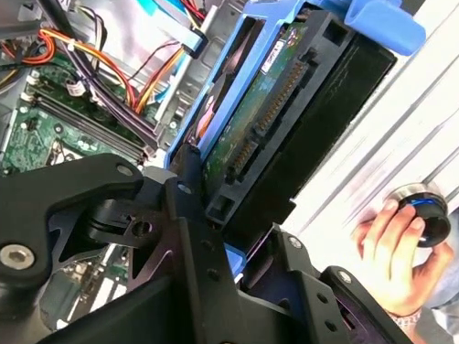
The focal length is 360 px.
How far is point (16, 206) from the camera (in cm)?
7.8
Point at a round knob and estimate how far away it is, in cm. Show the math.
Location: (431, 205)
Edges: (407, 184), (443, 241)
Size in pixels = sqrt((443 - 407)^2 + (241 - 184)^2) = 67 px
Real size ≈ 7.5 cm
Distance from the camera = focal length * real size / size in pixels = 360 * 7.5 / 67 = 40.3 cm
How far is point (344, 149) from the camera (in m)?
0.42
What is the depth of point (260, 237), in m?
0.13
